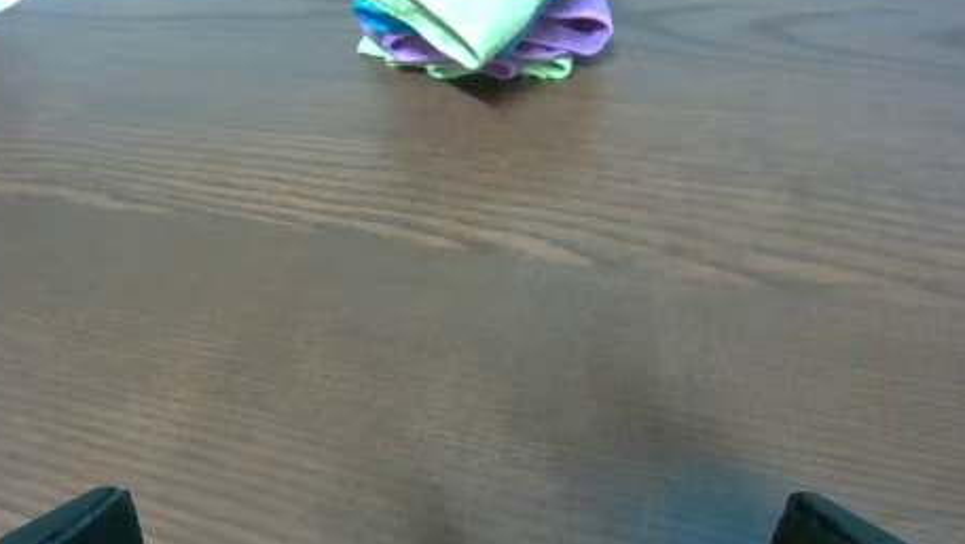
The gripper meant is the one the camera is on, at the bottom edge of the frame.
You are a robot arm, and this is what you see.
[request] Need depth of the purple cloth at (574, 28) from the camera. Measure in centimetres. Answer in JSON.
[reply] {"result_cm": 42}
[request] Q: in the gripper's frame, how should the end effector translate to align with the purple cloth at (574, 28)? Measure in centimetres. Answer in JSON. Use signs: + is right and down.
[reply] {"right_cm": 8, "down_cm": -3}
